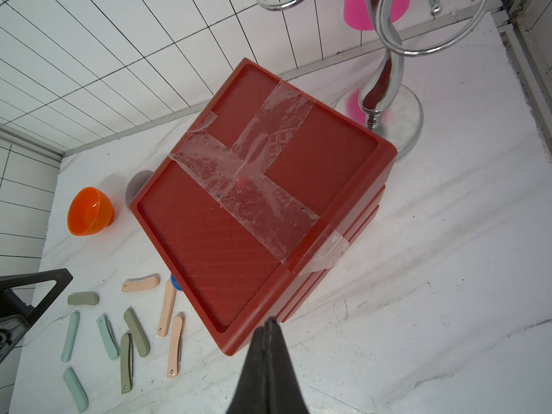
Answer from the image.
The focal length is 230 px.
In camera coordinates, the spot at <173, 388> has a depth of 42 cm.
A straight line from the spot at <350, 320> to the spot at <416, 122> would be 31 cm long.
Between the spot at <322, 297> and the chrome hook stand @ <380, 89>, the one that comes first in depth is the chrome hook stand @ <380, 89>.
As far as I can tell, the spot at <27, 195> is 68 cm from the camera.
Going straight from the spot at <47, 201> to the chrome hook stand @ <380, 89> covers 95 cm.
The spot at <173, 388> lies at a distance from the spot at <427, 106> of about 65 cm.
The camera depth at the spot at <427, 106> is 40 cm.
